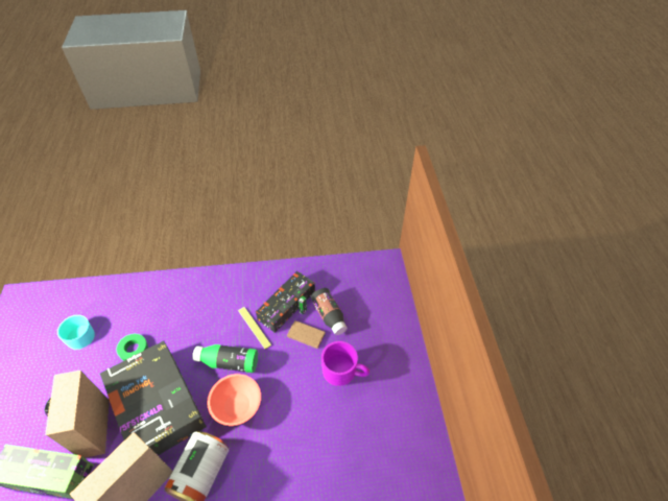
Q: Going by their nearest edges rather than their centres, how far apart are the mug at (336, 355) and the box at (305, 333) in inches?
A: about 1.3 in
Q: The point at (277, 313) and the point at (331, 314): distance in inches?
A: about 4.8 in
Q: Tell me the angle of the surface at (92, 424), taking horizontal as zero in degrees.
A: about 90 degrees
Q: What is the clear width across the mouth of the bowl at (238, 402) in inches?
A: about 3.8 in
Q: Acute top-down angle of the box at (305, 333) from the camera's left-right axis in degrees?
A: about 23 degrees
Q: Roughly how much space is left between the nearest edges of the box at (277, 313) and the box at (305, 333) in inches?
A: about 0.7 in
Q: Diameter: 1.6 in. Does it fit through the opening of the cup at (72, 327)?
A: yes
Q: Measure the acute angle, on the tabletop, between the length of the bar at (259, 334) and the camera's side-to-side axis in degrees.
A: about 54 degrees
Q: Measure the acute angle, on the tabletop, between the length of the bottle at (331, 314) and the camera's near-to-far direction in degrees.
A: about 27 degrees
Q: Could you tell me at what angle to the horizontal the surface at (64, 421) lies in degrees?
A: about 0 degrees
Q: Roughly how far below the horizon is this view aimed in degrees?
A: about 52 degrees
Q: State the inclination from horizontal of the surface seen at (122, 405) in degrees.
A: about 0 degrees
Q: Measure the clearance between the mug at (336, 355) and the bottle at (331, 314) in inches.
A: about 1.6 in
